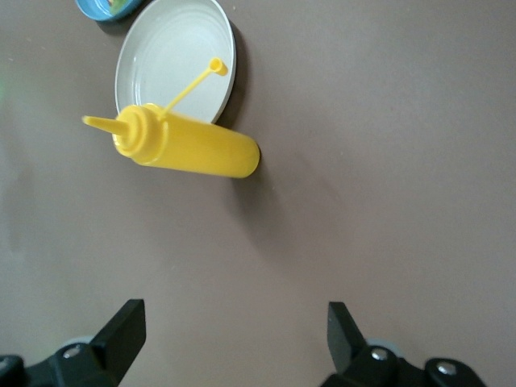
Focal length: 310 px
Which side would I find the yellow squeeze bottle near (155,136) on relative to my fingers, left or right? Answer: left
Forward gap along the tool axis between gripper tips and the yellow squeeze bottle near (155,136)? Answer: 7 cm
